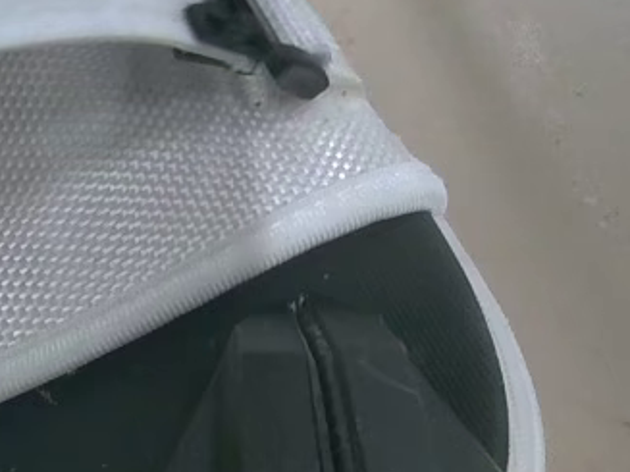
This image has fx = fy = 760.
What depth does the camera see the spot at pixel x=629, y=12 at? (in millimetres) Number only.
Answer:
148
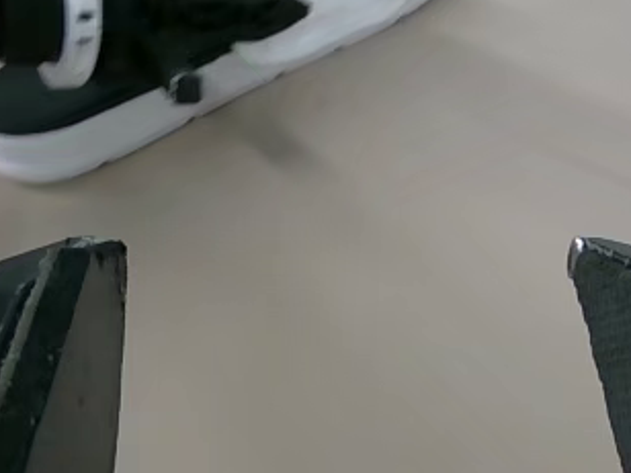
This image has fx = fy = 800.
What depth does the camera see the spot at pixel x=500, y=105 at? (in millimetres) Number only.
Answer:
340
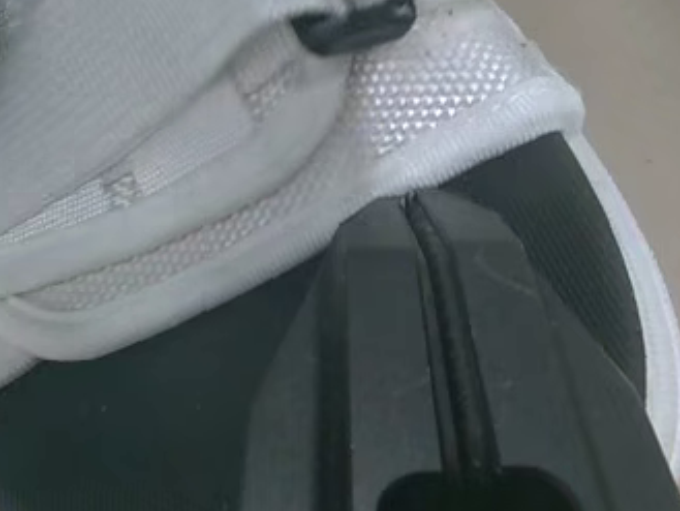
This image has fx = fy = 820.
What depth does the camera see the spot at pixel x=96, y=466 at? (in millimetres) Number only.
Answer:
106
